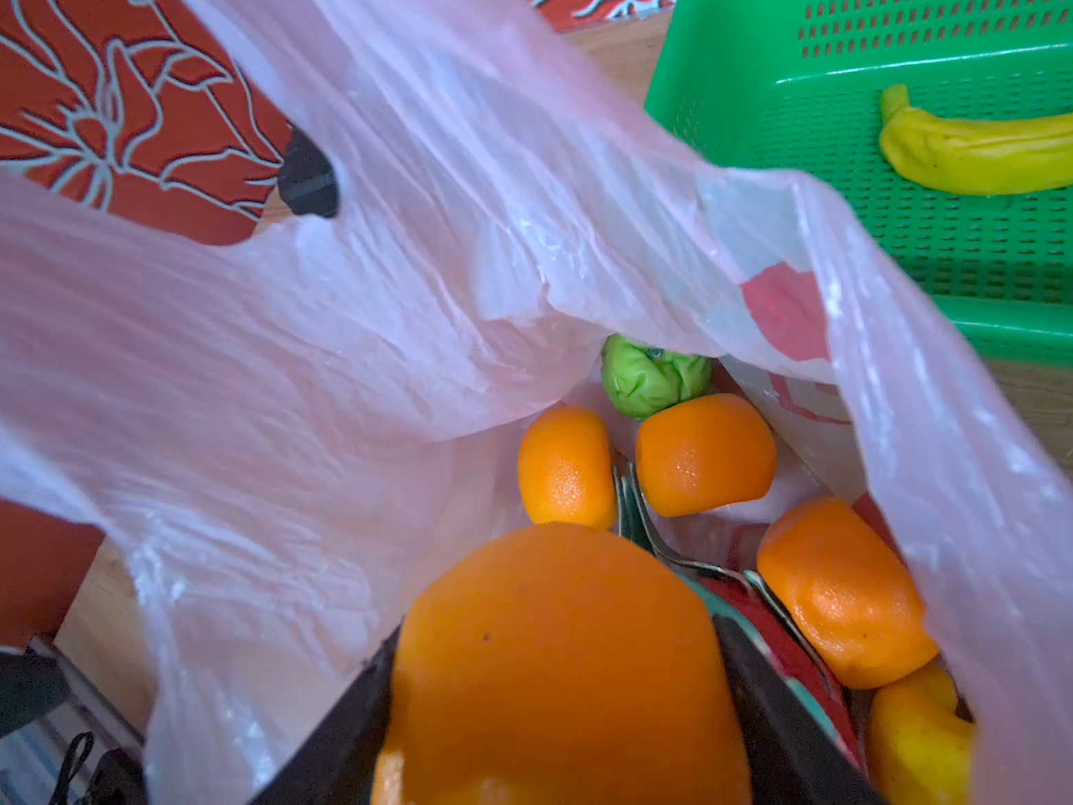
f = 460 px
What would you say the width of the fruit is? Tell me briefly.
Somewhere near 3.0 in.

